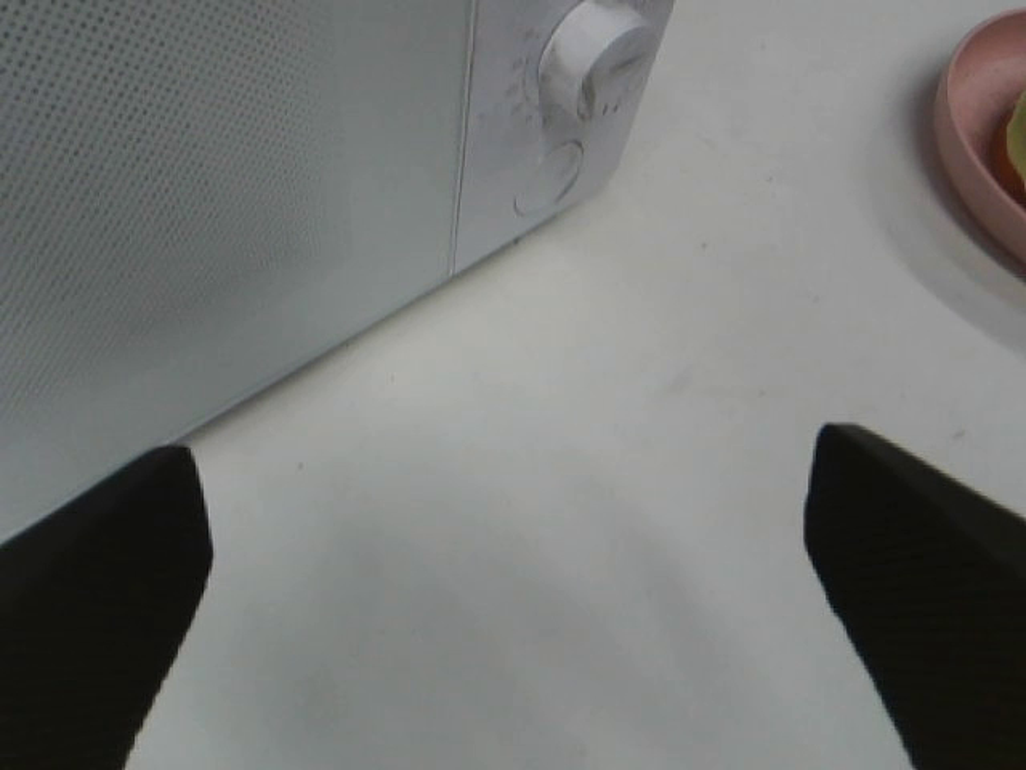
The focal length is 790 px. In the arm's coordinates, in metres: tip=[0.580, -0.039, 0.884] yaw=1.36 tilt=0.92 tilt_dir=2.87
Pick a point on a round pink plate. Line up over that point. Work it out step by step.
Round pink plate: at (985, 79)
Spot straight below the gripper: (456, 697)
Gap right in the picture ≈ 0.253 m
Gap up in the picture ≈ 0.292 m
Picture right, in the arm's axes = (cos(yaw), sin(yaw)) = (cos(1.36), sin(1.36)) = (0.209, 0.978)
Picture up, in the arm's axes = (-sin(yaw), cos(yaw)) = (-0.978, 0.209)
Move = gap right × picture right + gap up × picture up = 0.253 × (0.209, 0.978) + 0.292 × (-0.978, 0.209) = (-0.233, 0.308) m
Target = tip + move = (0.580, -0.039) + (-0.233, 0.308) = (0.347, 0.269) m
Distance to move = √((-0.233)² + 0.308²) = 0.386 m
Lined up before moving (within 0.02 m)? 0.386 ≥ 0.02, so no
